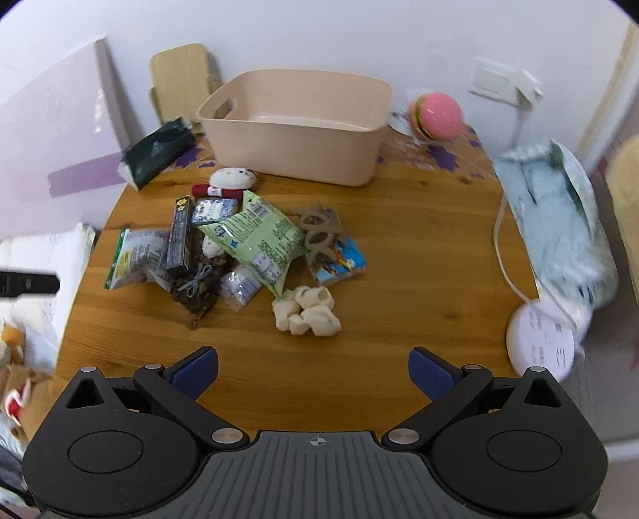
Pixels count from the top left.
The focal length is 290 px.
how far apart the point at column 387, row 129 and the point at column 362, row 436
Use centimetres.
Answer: Best guess: 58.7 centimetres.
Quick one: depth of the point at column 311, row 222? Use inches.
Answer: Estimated at 14.2 inches.
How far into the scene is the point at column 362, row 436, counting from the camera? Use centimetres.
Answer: Its depth is about 5.8 centimetres.
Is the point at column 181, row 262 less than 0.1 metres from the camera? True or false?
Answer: False
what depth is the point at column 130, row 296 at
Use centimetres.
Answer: Depth: 36.9 centimetres.
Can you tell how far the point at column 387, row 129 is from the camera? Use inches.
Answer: Looks like 20.6 inches.
